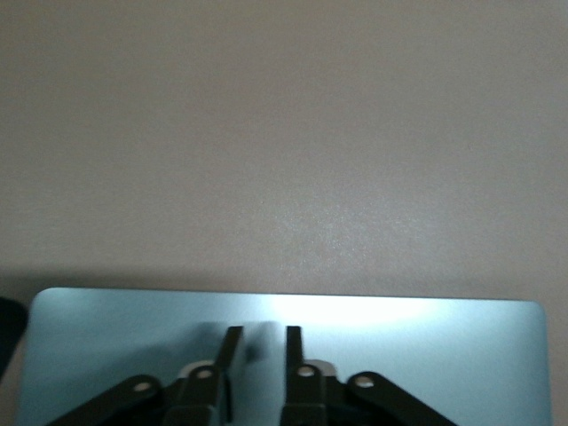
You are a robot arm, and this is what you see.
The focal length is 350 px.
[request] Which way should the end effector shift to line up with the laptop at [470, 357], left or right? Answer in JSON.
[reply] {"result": "right"}
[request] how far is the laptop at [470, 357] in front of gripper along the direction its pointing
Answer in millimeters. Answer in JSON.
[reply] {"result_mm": 48}
